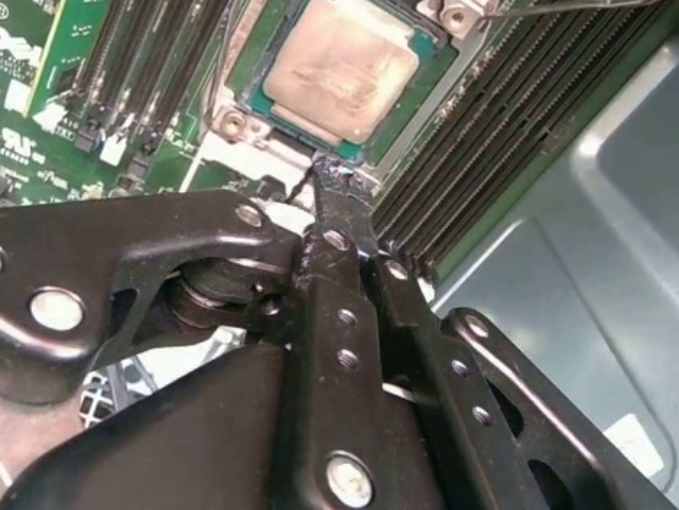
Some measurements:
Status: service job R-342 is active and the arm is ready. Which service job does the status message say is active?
Job R-342

I'd like the distance from the camera to the spot at x=45, y=224. Reply in plain English.
77mm or so.

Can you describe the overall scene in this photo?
A black metal gripper with riveted links reaches toward a green circuit board inside a metal chassis. A processor with a metallic top sits in its socket near the top of the view, with rows of long dark slots on both sides.

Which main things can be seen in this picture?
A black gripper, a green circuit board, a processor in a socket, long dark slots and a grey metal panel are in view.

What is the distance between the camera and the cpu @ x=338, y=68? Reply in plain English.
I'd estimate 192mm.

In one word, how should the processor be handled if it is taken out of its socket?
Carefully

